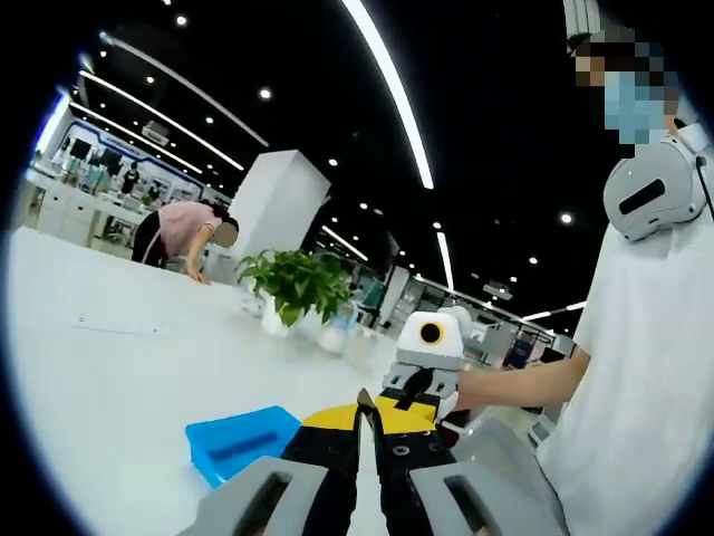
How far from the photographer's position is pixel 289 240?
10.703ft

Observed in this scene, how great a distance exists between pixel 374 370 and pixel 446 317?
2.239 feet

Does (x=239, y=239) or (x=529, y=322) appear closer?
(x=239, y=239)

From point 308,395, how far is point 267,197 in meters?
2.940

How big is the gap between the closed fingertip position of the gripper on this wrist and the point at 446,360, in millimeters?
155

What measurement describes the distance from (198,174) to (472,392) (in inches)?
242.27

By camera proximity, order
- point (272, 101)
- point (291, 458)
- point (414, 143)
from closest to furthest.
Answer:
1. point (291, 458)
2. point (414, 143)
3. point (272, 101)

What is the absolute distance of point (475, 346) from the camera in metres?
5.150

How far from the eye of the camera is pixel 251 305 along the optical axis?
0.873m

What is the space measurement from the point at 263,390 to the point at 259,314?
0.513 metres

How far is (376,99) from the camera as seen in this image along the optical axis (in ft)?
5.938

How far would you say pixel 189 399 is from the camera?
0.262 metres

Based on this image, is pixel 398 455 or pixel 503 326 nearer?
pixel 398 455

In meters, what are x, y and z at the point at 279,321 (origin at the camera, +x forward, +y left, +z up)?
(0.770, 0.315, -0.105)

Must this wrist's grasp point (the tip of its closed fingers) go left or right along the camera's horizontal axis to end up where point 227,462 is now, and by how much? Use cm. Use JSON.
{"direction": "left", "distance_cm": 18.3}

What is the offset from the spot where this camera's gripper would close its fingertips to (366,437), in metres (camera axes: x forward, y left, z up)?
(0.290, 0.011, -0.234)

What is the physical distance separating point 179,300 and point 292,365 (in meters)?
0.436

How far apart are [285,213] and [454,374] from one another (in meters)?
3.276

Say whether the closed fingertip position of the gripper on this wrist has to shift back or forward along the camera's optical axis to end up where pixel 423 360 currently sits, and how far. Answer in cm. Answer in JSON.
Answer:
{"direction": "forward", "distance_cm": 14.0}

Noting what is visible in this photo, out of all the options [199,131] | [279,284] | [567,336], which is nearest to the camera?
[279,284]

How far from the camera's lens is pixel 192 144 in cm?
307.9

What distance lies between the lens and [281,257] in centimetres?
74.7

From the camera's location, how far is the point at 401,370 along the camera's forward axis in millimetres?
253

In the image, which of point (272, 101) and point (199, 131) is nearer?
point (272, 101)

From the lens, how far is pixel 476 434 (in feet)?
1.147

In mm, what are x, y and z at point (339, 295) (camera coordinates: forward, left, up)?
(817, 107, -16)

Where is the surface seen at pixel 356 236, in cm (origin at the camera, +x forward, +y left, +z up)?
(504.1, 30.1, 119.5)
